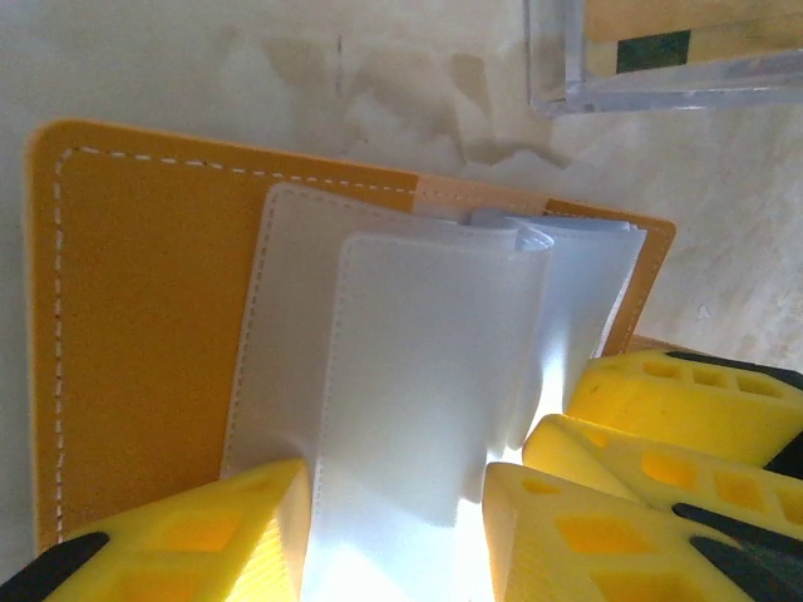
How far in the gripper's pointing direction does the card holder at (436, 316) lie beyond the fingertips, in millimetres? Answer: 14mm
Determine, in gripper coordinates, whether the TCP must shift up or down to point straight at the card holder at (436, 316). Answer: up
